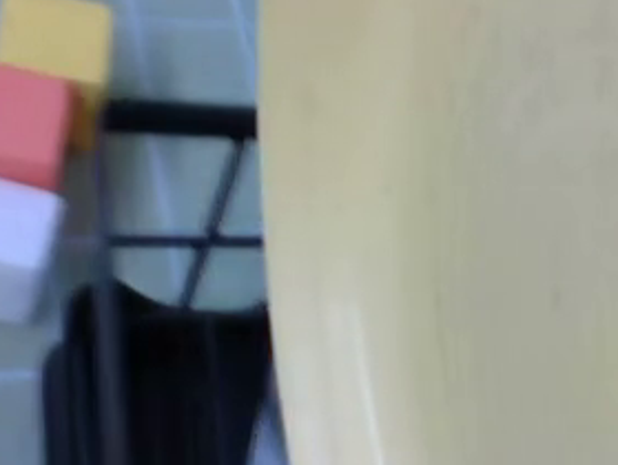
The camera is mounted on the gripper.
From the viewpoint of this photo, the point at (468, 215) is 0.200 metres away.
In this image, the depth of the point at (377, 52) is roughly 0.213 metres.
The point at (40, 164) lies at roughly 0.406 metres from the camera.
